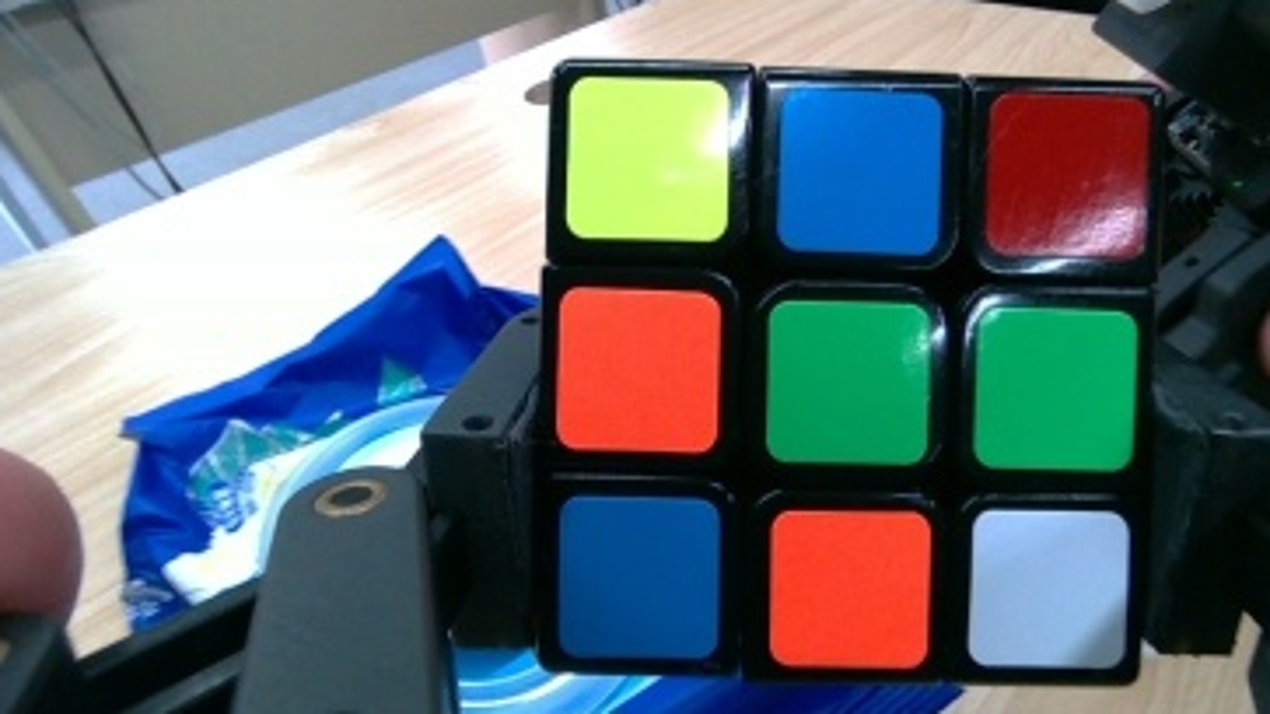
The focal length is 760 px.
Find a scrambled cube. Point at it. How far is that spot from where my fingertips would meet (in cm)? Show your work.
Where the fingertips would meet: pixel (799, 390), depth: about 11.4 cm
Scrambled cube: pixel (851, 362), depth: about 7.7 cm
Forward = object depth - fingertip depth = 7.7 - 11.4 = -3.7 cm
Right of the fingertips: about 0.2 cm
Down from the fingertips: about -0.5 cm
Total distance = sqrt(forward^2 + right^2 + down^2) = sqrt((-3.7)^2 + 0.2^2 + (-0.5)^2) = 3.7 cm
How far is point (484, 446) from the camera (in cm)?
7.2
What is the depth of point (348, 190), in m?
0.389
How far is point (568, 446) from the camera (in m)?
0.078
